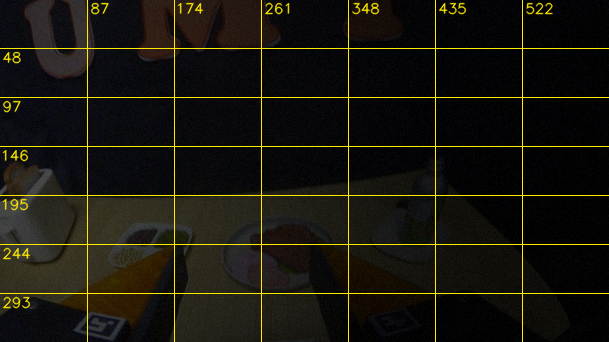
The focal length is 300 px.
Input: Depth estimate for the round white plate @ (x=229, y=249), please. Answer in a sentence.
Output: The image puts the round white plate @ (x=229, y=249) at a depth of 53.8 centimetres.
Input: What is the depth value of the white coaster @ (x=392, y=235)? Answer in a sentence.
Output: The camera is separated from the white coaster @ (x=392, y=235) by 55.8 centimetres.
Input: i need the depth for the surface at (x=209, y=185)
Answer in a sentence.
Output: The z-distance from the camera to the surface at (x=209, y=185) is 83.3 centimetres.
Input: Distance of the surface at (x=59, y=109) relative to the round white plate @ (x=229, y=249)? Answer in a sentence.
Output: The round white plate @ (x=229, y=249) and the surface at (x=59, y=109) sit about 74.2 centimetres from each other.
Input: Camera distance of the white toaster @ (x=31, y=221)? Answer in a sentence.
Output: The image puts the white toaster @ (x=31, y=221) at a depth of 40.5 centimetres.
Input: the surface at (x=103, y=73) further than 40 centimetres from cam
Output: Yes
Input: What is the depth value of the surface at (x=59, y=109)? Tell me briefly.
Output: The depth at the surface at (x=59, y=109) is 69.0 centimetres.
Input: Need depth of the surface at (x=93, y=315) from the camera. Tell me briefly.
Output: The surface at (x=93, y=315) sits 6.7 centimetres from the camera.
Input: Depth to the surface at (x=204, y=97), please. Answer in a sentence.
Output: From where the picture was taken, the surface at (x=204, y=97) is about 69.8 centimetres away.
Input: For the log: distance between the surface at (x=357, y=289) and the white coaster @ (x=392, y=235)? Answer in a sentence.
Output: The distance from the surface at (x=357, y=289) to the white coaster @ (x=392, y=235) is 48.0 centimetres.
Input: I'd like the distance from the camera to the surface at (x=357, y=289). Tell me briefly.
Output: The depth of the surface at (x=357, y=289) is 11.2 centimetres.
